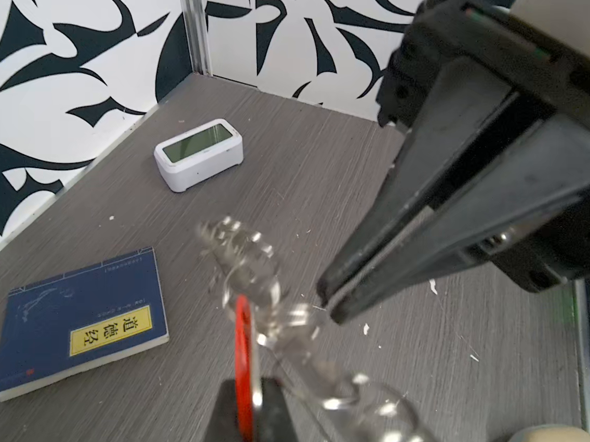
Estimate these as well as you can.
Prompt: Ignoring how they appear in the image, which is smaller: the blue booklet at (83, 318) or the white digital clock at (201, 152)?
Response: the white digital clock

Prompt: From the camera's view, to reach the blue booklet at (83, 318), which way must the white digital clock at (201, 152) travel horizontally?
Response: left

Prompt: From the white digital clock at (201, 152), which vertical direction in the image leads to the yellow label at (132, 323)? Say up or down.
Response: down

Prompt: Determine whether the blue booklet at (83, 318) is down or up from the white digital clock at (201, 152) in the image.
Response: down

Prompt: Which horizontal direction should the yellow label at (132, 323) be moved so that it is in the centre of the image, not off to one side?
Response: right

